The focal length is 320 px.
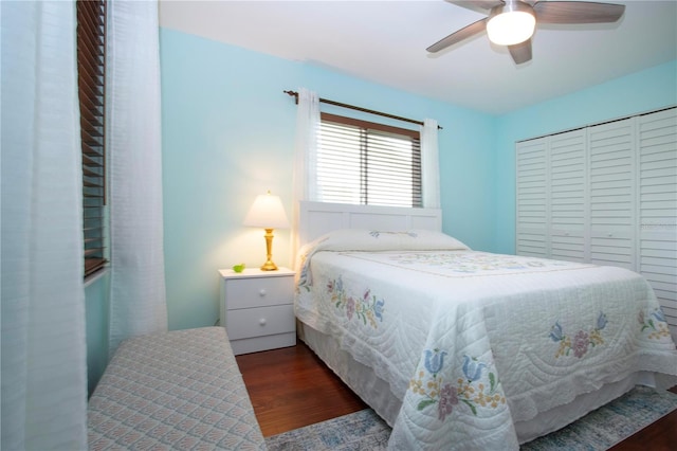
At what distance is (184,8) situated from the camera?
2.19m

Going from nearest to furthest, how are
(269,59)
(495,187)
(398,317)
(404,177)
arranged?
(398,317) < (269,59) < (404,177) < (495,187)

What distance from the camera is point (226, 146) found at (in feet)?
8.59

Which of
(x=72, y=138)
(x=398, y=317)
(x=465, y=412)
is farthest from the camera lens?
(x=398, y=317)

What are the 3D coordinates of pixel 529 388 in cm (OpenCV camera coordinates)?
(72, 62, 120)

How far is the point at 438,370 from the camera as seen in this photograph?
106 cm

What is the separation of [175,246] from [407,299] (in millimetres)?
1941

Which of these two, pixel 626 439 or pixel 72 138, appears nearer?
pixel 72 138

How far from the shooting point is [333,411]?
1.61m

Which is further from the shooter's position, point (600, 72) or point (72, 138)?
point (600, 72)

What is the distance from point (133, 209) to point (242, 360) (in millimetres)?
1270

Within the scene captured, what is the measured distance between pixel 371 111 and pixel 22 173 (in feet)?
10.2

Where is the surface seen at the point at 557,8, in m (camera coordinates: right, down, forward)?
(1.14, -1.12, 1.64)

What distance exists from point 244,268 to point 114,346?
123cm

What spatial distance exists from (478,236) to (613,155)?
1.55m

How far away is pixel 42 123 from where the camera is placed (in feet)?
1.29

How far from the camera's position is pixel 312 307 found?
2.21 m

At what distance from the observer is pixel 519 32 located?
5.50ft

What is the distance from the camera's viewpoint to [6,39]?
35cm

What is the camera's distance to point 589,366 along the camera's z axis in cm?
139

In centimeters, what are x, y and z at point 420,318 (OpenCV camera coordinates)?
(31, 35, 120)

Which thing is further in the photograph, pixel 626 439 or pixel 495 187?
pixel 495 187

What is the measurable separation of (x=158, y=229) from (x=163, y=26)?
1.74m
